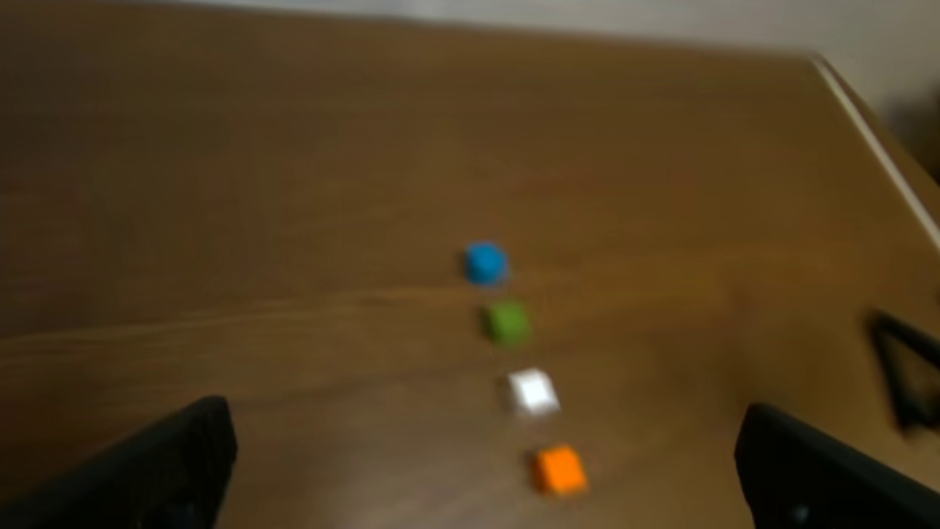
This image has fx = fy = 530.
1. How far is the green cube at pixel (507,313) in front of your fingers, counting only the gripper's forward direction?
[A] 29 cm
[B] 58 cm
A
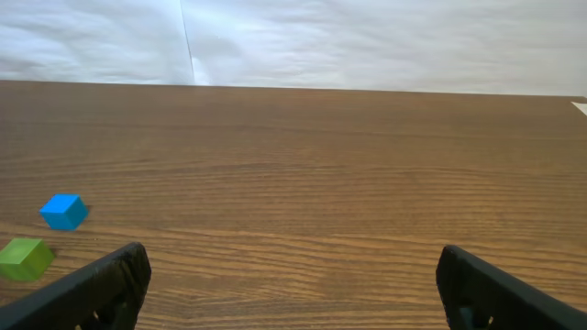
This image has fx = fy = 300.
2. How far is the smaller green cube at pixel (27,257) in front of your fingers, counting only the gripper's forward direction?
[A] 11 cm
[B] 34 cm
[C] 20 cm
A
